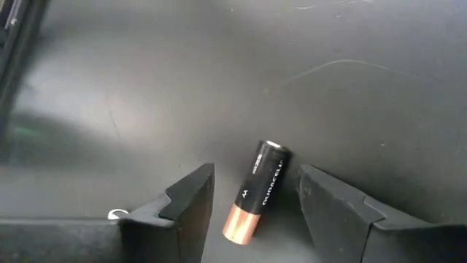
1. Gripper-to-dark battery at column 260, row 191 alignment offset, please.
Roughly 0.2 centimetres to the right and 0.7 centimetres down.
2. Guess how far the dark battery at column 260, row 191 is from the lens.
I'd estimate 11.0 centimetres.
